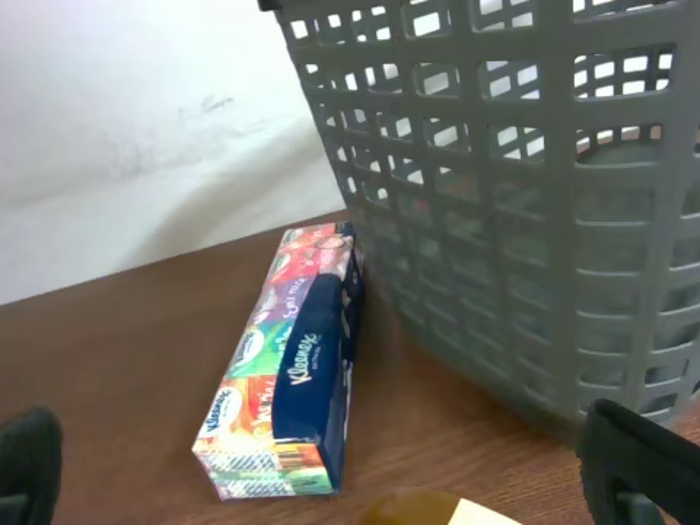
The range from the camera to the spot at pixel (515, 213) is 18.9 centimetres.
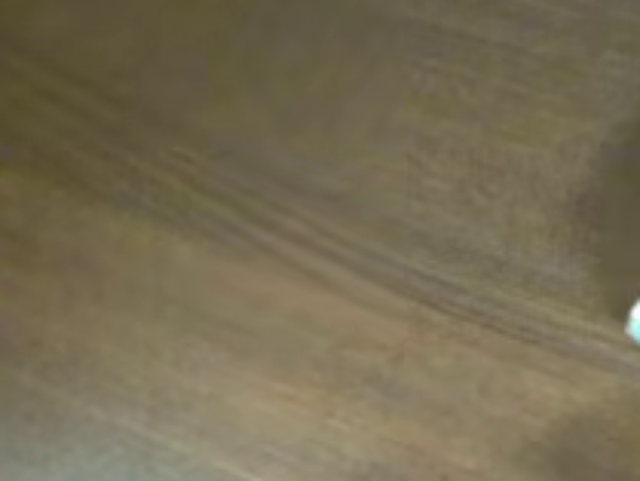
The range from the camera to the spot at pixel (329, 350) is 48.1 centimetres.
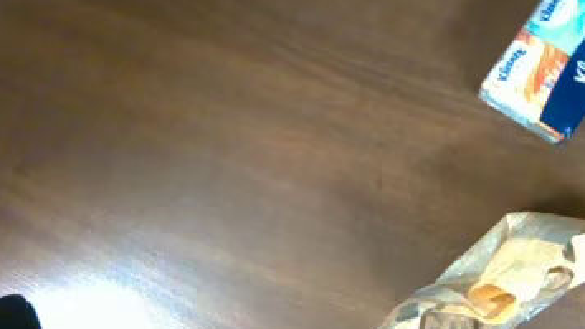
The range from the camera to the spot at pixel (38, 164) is 54.9 centimetres.
